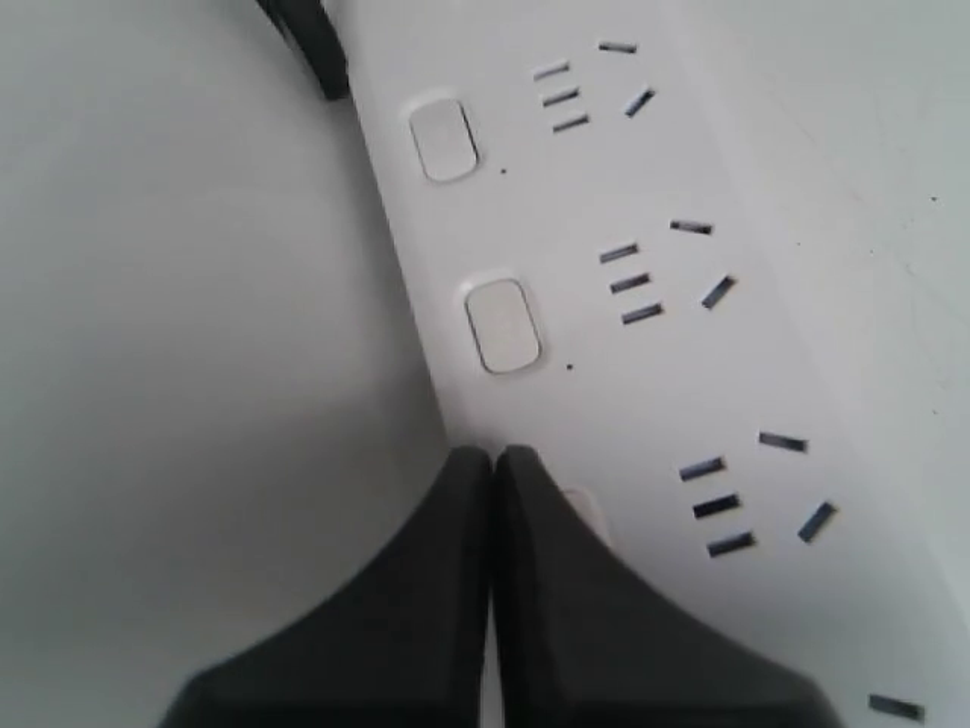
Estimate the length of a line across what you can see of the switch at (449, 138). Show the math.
Actual span ≈ 1.1 cm
Edges: (418, 149), (470, 132)
Span in the image = √((470 - 418)² + (149 - 132)²) = 55 px
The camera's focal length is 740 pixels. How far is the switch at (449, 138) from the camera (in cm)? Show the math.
Distance from the camera = focal length · actual span / span in the image = 740 · 1.1 / 55 = 14.8 cm
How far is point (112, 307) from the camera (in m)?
0.171
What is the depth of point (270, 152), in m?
0.175
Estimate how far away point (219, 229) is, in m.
0.172
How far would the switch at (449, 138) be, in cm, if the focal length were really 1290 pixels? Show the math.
Distance from the camera = focal length · actual span / span in the image = 1290 · 1.1 / 55 = 25.8 cm
